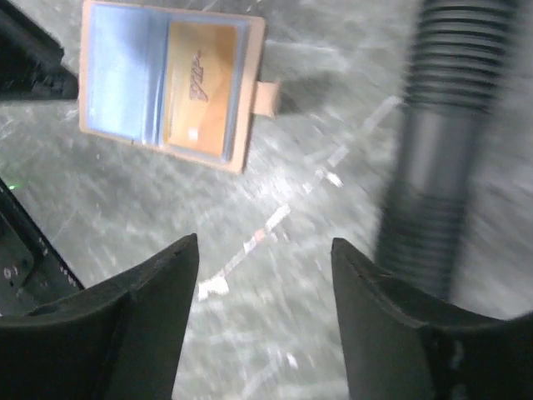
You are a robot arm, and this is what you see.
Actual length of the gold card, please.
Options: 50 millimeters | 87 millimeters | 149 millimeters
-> 87 millimeters
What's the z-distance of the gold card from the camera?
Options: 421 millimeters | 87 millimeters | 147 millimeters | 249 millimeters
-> 249 millimeters
